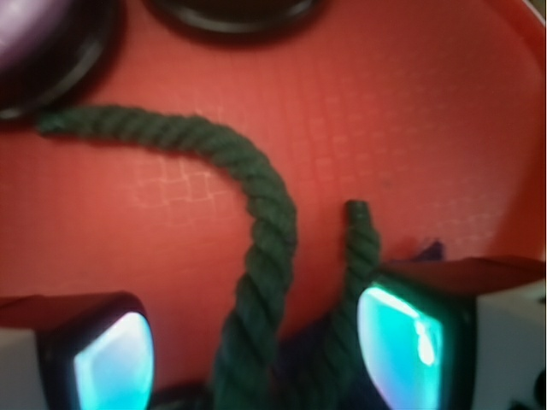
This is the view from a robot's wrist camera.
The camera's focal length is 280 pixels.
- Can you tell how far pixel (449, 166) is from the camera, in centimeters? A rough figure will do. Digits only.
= 11
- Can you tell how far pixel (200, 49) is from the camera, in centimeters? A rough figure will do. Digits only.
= 11
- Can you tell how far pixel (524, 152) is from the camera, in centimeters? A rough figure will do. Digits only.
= 12
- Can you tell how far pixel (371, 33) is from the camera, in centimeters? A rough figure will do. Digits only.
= 12
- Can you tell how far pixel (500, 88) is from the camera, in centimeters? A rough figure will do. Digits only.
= 12
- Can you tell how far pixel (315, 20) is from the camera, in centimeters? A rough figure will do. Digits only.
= 12
